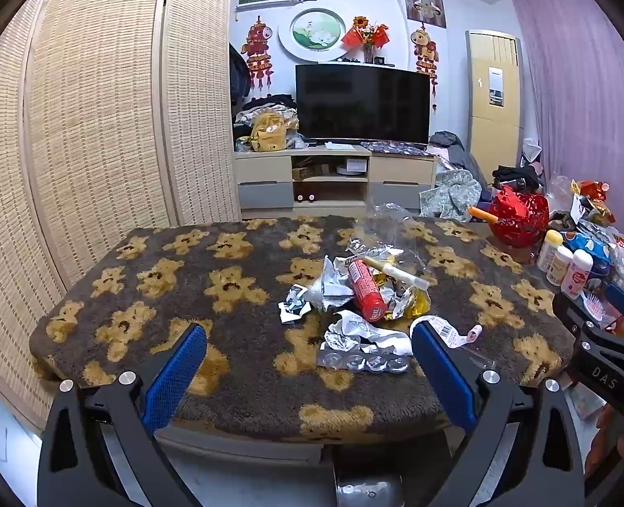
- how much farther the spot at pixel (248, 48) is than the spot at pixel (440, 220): 89.2 cm
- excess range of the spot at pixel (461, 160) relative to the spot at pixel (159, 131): 101.2 cm
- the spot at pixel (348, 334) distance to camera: 27.9 cm
